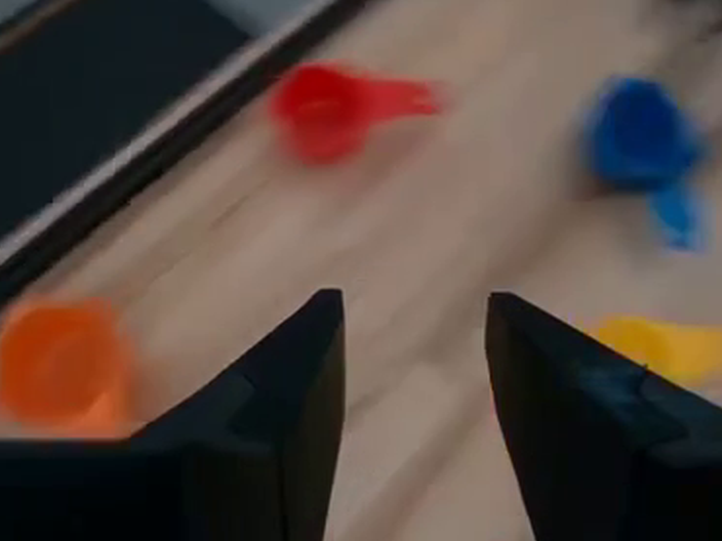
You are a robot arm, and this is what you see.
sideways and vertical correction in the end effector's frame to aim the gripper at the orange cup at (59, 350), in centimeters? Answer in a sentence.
Aligning the claw with the orange cup at (59, 350) in gripper coordinates takes 23.8 cm left and 19.4 cm down.
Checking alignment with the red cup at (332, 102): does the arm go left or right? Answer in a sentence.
To bring the tool in line with the red cup at (332, 102), nudge it left.
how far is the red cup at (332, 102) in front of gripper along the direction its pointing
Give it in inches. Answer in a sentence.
Depth-wise, along the approach, the red cup at (332, 102) lies in front of the fingers by 17.2 in.
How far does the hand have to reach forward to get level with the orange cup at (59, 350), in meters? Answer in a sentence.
The orange cup at (59, 350) lies ahead of the gripper tips, along the gripper axis, by 0.302 m.
